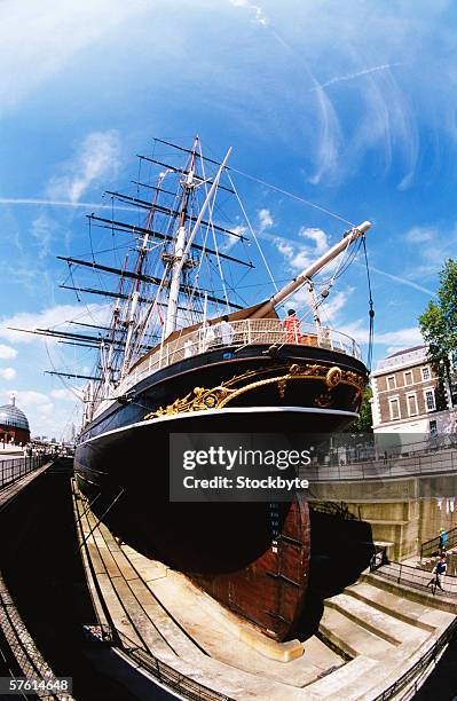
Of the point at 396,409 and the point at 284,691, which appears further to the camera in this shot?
the point at 396,409

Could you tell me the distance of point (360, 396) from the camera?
1064 centimetres

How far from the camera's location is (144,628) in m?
9.52

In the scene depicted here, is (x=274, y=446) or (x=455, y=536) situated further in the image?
(x=455, y=536)

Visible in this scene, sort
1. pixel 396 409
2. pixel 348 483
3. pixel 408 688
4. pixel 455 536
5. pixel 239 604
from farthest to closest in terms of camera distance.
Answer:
1. pixel 396 409
2. pixel 348 483
3. pixel 455 536
4. pixel 239 604
5. pixel 408 688

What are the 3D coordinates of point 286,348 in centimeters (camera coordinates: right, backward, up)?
(133, -888, 4)

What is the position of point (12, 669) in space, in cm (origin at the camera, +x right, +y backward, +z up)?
(-245, -441, -362)

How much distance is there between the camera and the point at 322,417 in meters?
9.44

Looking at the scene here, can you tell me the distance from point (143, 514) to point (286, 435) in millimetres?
6414

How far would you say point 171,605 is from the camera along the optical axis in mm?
11047

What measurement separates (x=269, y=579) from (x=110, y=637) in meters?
3.83

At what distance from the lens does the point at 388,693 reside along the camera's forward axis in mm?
7086

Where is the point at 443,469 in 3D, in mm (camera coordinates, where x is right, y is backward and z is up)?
(9538, -17250, -5251)

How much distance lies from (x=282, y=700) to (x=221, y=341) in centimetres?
703

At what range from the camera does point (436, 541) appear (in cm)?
1440

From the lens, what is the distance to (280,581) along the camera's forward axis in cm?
937

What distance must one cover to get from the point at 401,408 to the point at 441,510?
21.0 m

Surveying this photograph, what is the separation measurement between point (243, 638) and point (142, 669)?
3124mm

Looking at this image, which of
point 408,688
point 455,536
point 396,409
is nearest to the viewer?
point 408,688

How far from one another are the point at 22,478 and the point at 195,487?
1114 centimetres

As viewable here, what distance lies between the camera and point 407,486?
16.9 metres

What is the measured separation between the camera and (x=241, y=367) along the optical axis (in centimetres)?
890

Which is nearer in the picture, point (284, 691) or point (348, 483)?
point (284, 691)
